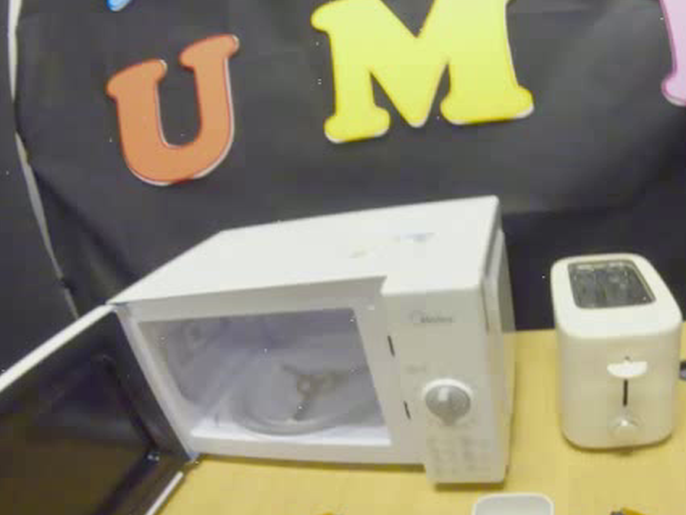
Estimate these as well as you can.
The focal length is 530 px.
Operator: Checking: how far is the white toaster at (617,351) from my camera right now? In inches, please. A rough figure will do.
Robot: 16in
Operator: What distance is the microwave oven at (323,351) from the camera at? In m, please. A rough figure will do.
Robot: 0.69m
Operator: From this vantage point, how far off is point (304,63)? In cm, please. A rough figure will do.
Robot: 86cm
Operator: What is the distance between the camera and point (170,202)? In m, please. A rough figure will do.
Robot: 1.03m
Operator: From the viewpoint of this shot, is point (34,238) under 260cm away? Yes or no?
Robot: yes
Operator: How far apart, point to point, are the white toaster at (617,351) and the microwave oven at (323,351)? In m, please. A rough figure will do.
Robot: 0.39m
